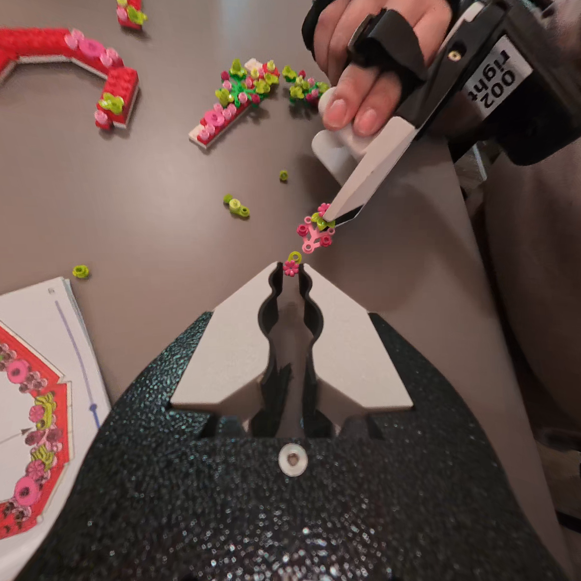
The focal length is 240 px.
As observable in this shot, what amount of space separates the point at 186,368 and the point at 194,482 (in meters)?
0.033

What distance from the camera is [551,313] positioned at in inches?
7.41

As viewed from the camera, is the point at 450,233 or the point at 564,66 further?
the point at 450,233

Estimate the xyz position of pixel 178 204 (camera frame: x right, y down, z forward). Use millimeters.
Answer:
(-81, -62, 175)

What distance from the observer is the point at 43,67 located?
179 millimetres

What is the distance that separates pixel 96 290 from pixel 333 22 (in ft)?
0.708

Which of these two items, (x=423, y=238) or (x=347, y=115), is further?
(x=423, y=238)

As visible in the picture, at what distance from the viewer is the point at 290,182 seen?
21.2 centimetres

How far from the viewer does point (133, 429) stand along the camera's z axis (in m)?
0.058

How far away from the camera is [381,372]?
7.2 cm

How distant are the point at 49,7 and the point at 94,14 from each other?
3.0 cm

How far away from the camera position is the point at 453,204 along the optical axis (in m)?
0.269

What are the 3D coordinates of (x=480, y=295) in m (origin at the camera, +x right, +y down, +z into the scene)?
(0.182, 0.005, 0.234)

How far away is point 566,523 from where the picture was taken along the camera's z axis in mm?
574

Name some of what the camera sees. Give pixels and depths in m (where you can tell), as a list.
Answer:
- brown table (156, 188): 0.175 m
- lime ring stem (294, 257)
- instruction booklet (41, 362): 0.123 m

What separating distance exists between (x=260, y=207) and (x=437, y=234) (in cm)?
17.8

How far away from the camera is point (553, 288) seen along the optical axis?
0.187 meters

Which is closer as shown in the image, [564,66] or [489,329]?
[564,66]
